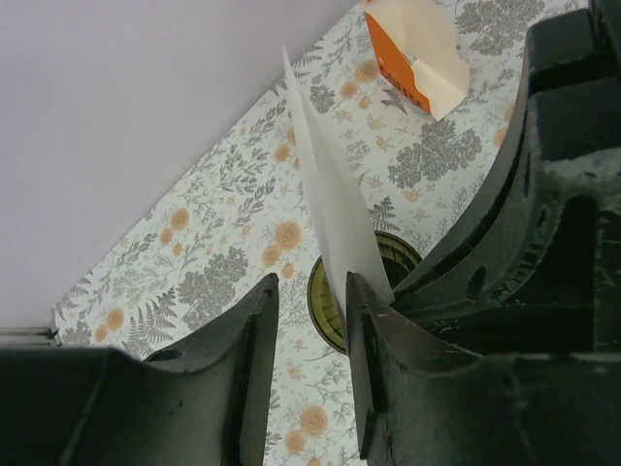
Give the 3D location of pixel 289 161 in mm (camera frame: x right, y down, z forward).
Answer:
(-43, -118, 619)

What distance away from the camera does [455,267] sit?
0.103m

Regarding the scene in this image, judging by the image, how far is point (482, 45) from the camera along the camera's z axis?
0.543 meters

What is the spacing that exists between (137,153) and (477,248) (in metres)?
0.633

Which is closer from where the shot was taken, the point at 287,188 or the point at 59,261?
the point at 287,188

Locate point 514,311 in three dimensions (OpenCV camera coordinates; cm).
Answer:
(4.8, 1.9, 9.2)

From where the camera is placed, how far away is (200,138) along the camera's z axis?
0.669m

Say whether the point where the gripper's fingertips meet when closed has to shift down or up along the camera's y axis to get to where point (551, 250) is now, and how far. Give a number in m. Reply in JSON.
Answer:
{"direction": "up", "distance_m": 0.017}

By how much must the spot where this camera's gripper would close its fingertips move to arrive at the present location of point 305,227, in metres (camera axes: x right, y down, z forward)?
(-0.015, -0.029, 0.431)

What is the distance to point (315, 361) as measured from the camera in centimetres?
52.6

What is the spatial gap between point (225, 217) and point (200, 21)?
293 mm

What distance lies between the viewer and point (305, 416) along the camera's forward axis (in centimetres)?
51.3

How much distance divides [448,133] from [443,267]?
0.468 meters

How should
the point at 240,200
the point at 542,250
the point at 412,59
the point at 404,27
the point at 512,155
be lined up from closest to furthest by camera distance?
the point at 542,250 < the point at 512,155 < the point at 404,27 < the point at 412,59 < the point at 240,200

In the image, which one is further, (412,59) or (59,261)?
(59,261)

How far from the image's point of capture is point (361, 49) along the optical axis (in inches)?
24.38

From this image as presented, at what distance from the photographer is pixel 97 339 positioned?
0.685 metres

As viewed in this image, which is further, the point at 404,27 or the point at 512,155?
the point at 404,27

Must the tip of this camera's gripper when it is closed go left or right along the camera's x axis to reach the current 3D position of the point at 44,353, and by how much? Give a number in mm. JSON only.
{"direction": "left", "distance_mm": 22}

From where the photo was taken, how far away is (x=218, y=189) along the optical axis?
0.660 meters

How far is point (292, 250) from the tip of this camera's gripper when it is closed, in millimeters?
432

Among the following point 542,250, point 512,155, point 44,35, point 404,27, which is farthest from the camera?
point 404,27

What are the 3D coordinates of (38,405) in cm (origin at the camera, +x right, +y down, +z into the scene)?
(-2.3, 1.4, 3.1)

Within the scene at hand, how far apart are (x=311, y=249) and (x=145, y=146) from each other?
32.2cm

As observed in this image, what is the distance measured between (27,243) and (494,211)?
73.0 centimetres

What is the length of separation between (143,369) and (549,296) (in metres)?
0.074

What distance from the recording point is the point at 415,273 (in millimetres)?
127
